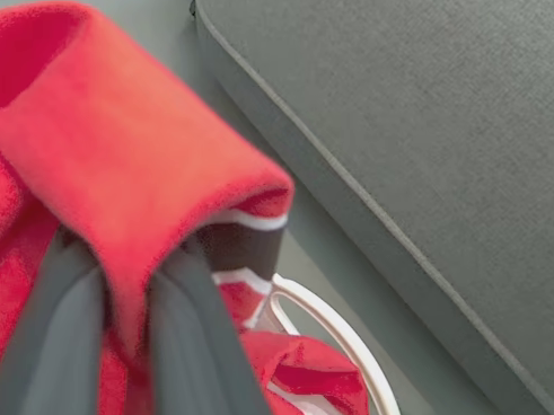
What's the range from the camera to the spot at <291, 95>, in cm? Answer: 48.6 cm
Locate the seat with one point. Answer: <512, 65>
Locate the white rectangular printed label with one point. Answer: No white rectangular printed label in this image
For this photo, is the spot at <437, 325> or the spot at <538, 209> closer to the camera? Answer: The spot at <538, 209>
